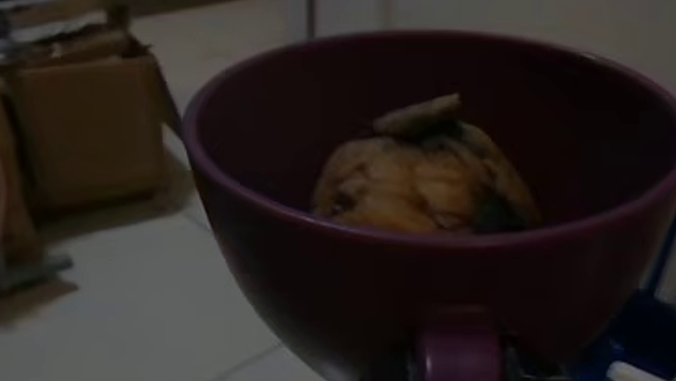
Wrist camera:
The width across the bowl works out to 83 mm.
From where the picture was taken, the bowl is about 137 mm away.
